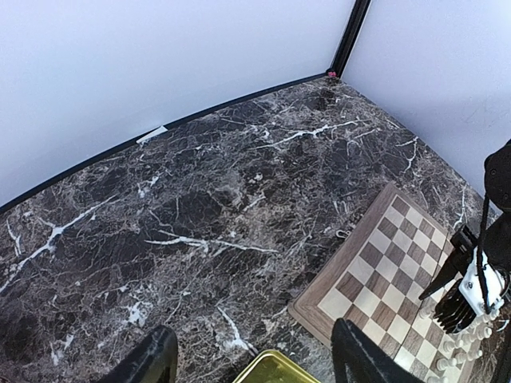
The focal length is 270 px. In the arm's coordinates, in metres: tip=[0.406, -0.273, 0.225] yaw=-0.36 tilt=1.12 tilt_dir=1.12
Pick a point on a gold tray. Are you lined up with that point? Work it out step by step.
Gold tray: at (270, 367)
Spot straight below the gripper: (219, 366)
Error right in the image ≈ 0.055 m
Error up in the image ≈ -0.001 m
Image right, in the arm's axes = (cos(yaw), sin(yaw)) = (cos(-0.36), sin(-0.36)) = (0.936, -0.352)
Image up, in the arm's axes = (-sin(yaw), cos(yaw)) = (0.352, 0.936)
Move = error right * image right + error up * image up = 0.055 * (0.936, -0.352) + (-0.001) * (0.352, 0.936) = (0.051, -0.020) m
New position = tip + move = (0.406, -0.273) + (0.051, -0.020) = (0.457, -0.293) m
Length of the move = sqrt(0.051^2 + (-0.020)^2) = 0.055 m
Lined up (within 0.02 m)? 0.055 >= 0.02, so no
